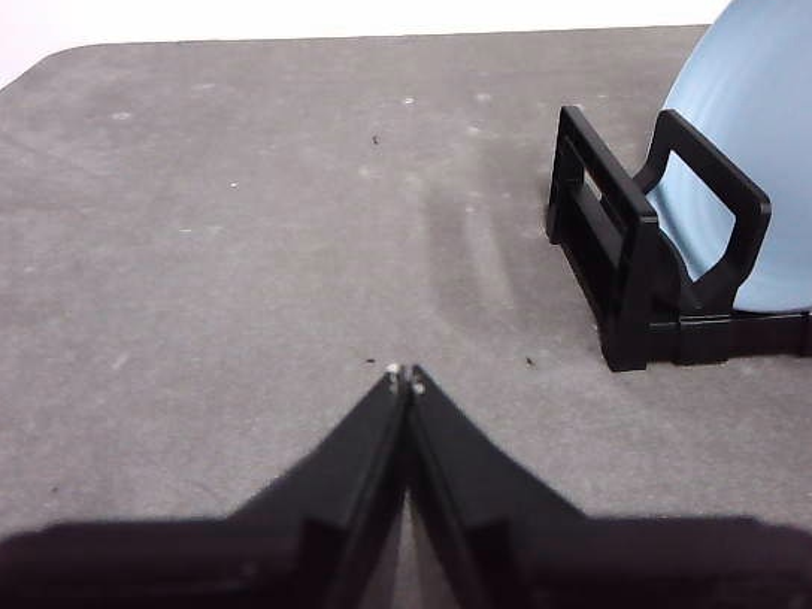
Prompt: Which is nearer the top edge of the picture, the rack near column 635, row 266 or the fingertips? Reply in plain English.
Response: The rack near column 635, row 266 is nearer the top of the picture than the fingertips.

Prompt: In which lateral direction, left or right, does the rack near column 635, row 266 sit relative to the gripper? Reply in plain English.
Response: Right.

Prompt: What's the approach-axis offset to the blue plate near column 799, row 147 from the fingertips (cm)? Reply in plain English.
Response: 21.4 cm or so.

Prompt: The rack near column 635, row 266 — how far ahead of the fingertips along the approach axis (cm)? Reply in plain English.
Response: Approx. 14.2 cm.

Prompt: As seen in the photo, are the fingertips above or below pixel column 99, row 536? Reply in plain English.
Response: In the photo, the fingertips are above pixel column 99, row 536.

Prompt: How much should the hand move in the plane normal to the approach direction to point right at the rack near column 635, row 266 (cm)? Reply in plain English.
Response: Go 9.3 cm to the right and 3.1 cm down.

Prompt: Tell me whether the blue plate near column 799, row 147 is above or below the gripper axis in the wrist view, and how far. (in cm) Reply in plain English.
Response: Estimate: 0.3 cm up.

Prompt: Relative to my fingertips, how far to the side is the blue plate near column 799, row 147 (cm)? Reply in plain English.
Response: Best guess: 19.2 cm to the right.

